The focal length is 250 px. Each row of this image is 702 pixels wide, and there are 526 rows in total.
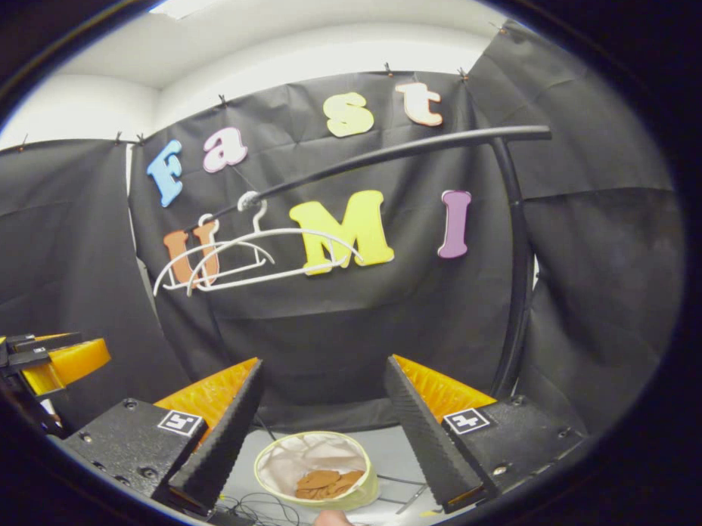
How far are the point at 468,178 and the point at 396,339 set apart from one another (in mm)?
796

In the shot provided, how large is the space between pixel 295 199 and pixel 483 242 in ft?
2.467

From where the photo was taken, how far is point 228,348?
0.898m

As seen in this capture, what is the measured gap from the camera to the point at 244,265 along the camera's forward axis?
0.828 m

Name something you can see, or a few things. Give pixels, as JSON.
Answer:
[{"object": "hamper", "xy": [292, 459]}, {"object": "bare hangers", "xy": [268, 237]}]

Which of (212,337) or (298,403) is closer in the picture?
(212,337)

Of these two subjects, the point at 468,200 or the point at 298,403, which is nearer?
the point at 468,200

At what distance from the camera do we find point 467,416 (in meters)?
0.066

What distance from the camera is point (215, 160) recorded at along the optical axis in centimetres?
76.3

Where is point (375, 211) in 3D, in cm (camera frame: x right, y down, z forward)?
(8.8, -20.4, 82.4)

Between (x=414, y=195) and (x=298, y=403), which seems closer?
(x=414, y=195)

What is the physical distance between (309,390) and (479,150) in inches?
56.20

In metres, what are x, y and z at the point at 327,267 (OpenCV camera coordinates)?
(-0.081, 0.020, 0.857)

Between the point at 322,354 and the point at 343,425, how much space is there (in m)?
0.545

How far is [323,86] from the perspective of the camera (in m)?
0.738

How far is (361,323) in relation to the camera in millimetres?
918

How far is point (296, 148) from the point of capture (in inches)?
31.08

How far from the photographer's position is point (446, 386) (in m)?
0.098
